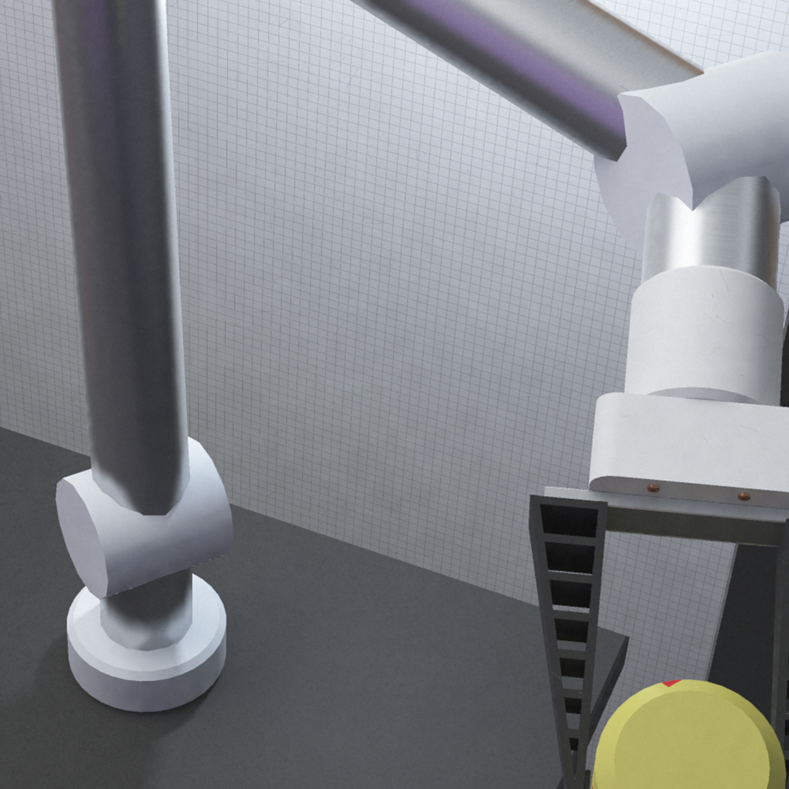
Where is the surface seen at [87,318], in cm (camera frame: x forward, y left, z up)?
(115.4, 15.9, 3.9)

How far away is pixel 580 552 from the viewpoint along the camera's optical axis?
2.780 ft

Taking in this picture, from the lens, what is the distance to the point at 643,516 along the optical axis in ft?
2.81

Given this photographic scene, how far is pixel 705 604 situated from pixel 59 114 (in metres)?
0.65

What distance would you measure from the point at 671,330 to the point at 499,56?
14.7 cm

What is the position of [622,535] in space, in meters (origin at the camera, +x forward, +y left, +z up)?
(1.794, -0.183, -0.113)

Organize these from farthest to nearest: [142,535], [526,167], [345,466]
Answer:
1. [345,466]
2. [526,167]
3. [142,535]

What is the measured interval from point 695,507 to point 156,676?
51.6 centimetres

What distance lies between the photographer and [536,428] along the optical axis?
1.76 meters

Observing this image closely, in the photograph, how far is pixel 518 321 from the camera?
66.90 inches

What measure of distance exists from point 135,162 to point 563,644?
1.461 ft

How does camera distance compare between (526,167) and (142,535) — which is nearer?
(142,535)

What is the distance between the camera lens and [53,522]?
141.7 centimetres

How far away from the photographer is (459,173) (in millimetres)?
1635

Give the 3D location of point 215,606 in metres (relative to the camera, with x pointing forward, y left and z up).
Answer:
(1.323, 0.106, -0.125)

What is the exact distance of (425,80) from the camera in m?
1.60

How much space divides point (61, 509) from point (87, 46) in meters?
0.32

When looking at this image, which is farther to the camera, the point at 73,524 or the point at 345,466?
the point at 345,466

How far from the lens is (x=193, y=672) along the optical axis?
129.3cm

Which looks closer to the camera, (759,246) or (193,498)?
(759,246)

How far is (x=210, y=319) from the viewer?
71.88 inches

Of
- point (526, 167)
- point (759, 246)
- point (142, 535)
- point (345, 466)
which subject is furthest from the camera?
point (345, 466)

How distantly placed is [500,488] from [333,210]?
27.8 cm
